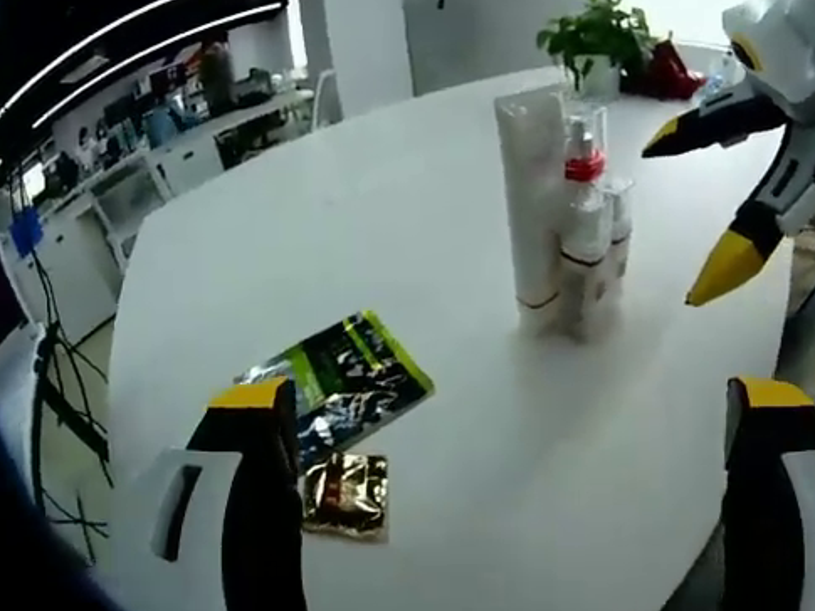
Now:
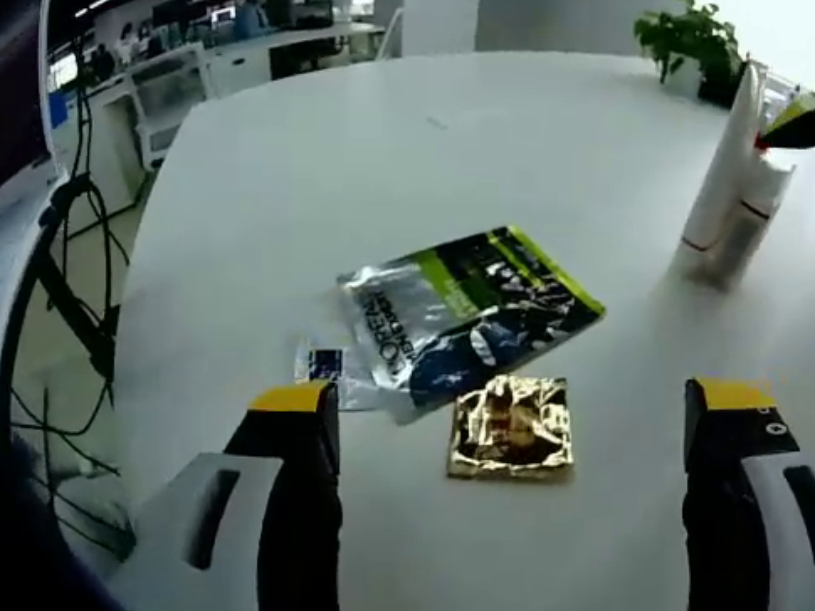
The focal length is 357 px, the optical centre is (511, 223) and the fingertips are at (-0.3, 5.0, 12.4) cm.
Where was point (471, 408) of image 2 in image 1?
[316, 478]
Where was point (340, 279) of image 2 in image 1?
[237, 379]
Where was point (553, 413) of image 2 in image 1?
[373, 485]
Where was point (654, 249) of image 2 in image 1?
[505, 308]
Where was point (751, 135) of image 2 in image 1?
[555, 170]
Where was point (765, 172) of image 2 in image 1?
[573, 214]
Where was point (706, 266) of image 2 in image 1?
[554, 320]
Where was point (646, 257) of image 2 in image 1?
[495, 319]
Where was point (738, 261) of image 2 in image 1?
[581, 311]
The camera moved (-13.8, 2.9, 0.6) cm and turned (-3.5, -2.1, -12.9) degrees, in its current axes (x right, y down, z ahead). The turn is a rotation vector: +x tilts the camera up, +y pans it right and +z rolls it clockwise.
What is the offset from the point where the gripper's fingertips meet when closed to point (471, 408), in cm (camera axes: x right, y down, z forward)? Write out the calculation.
In image 1: (316, 478)
Lens distortion: too large to triangulate
Estimated depth ≈ 17.4 cm
Right of the camera ≈ -2.2 cm
Down from the camera ≈ 10.0 cm
Offset = (right, down, depth) − fingertips = (-2.2, 10.0, 17.4) − (-0.3, 5.0, 12.4) = (-1.9, 5.0, 5.0) cm
Between the fingers? no
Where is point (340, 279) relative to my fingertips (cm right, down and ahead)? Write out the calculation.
In image 1: (237, 379)
Lens distortion: too large to triangulate
Estimated depth ≈ 23.7 cm
Right of the camera ≈ -12.5 cm
Down from the camera ≈ 4.1 cm
Offset = (right, down, depth) − fingertips = (-12.5, 4.1, 23.7) − (-0.3, 5.0, 12.4) = (-12.2, -0.9, 11.3) cm
Between the fingers? no
